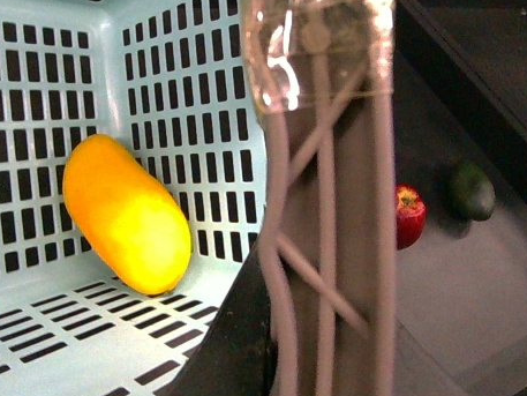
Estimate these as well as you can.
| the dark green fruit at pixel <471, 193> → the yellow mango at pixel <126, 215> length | 23.0 in |
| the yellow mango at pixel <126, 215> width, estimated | 2.3 in |
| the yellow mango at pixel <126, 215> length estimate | 4.1 in |
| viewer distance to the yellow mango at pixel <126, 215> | 10.8 in |
